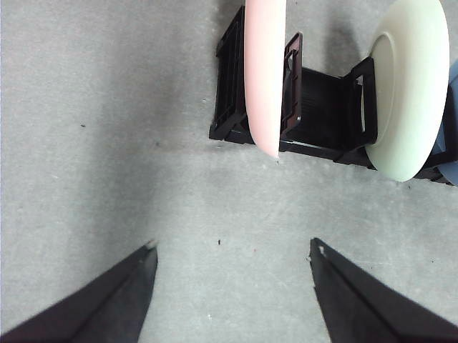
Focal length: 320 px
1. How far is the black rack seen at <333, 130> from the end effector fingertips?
0.343 m
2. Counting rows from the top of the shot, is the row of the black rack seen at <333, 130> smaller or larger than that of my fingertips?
smaller
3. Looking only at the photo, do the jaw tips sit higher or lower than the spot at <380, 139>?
lower
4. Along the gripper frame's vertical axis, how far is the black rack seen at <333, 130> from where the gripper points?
down 0.028 m
